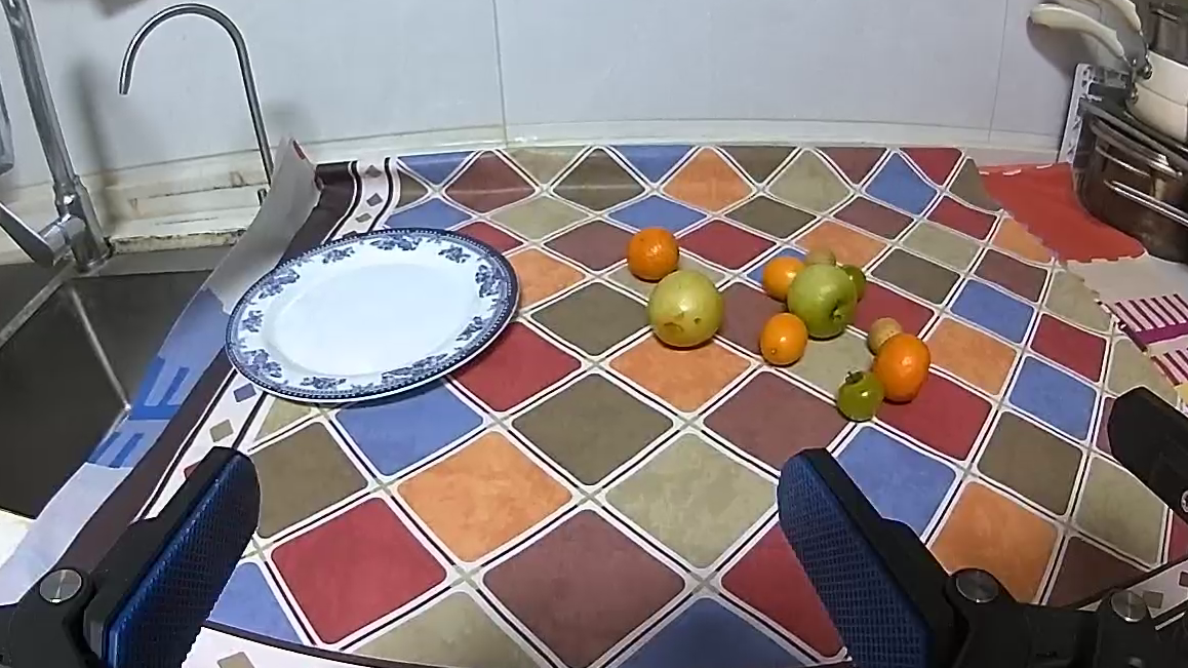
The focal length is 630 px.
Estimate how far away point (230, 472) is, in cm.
9.4
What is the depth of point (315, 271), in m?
0.506
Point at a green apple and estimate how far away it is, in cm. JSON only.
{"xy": [824, 291], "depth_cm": 37.6}
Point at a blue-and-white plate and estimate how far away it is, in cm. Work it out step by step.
Pixel: (368, 314)
Edge pixels: (226, 344), (517, 286)
Size in the image = √((517 - 226)² + (344 - 286)²) = 297 px
Real size ≈ 21.7 cm
Distance = focal length · real size / size in the image = 630 · 21.7 / 297 = 46.0 cm
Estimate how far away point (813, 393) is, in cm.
35.3
